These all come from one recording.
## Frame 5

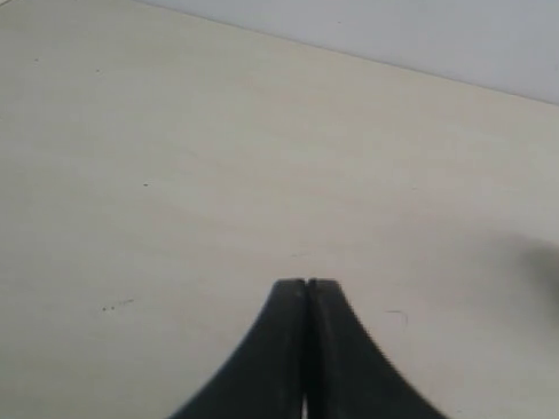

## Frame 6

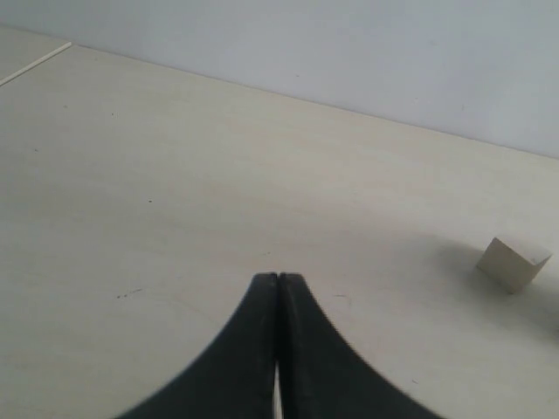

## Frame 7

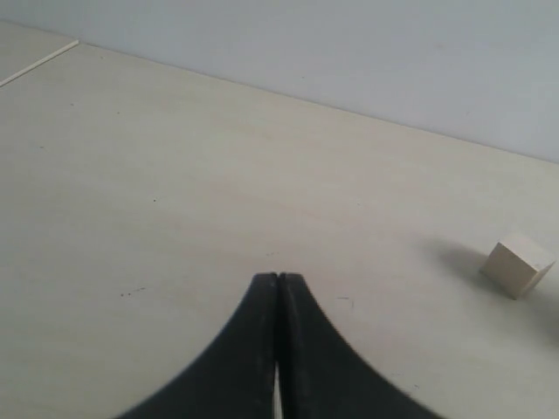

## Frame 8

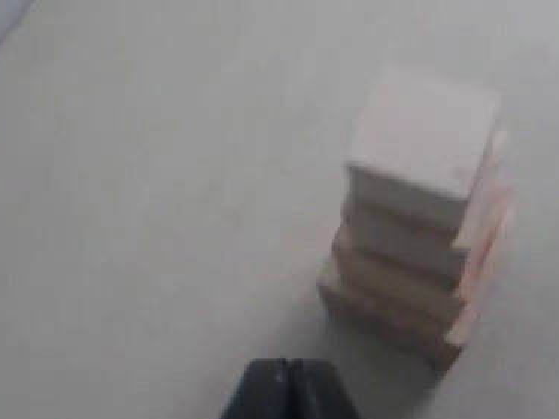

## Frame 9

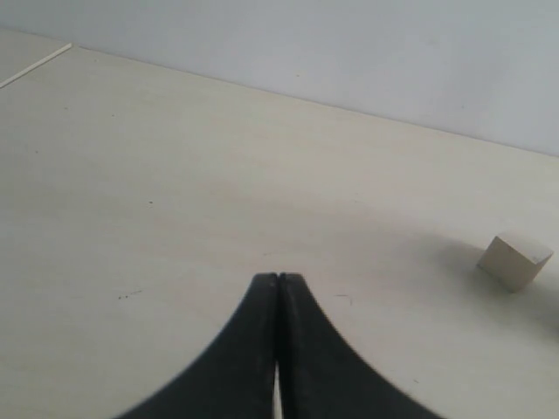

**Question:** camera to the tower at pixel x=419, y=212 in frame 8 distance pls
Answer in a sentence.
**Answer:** Along the camera's viewing axis, the tower at pixel x=419, y=212 in frame 8 is 0.255 meters out.

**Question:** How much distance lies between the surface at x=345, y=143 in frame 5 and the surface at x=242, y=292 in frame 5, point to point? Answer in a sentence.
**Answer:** From the surface at x=345, y=143 in frame 5 to the surface at x=242, y=292 in frame 5 it is 0.205 meters.

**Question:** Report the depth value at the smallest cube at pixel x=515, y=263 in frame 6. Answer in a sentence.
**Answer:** The smallest cube at pixel x=515, y=263 in frame 6 is at a depth of 0.394 meters.

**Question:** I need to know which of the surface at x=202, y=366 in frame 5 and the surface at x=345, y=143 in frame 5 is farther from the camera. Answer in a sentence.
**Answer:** As for the surface at x=202, y=366 in frame 5 and the surface at x=345, y=143 in frame 5, the farther away is the surface at x=345, y=143 in frame 5.

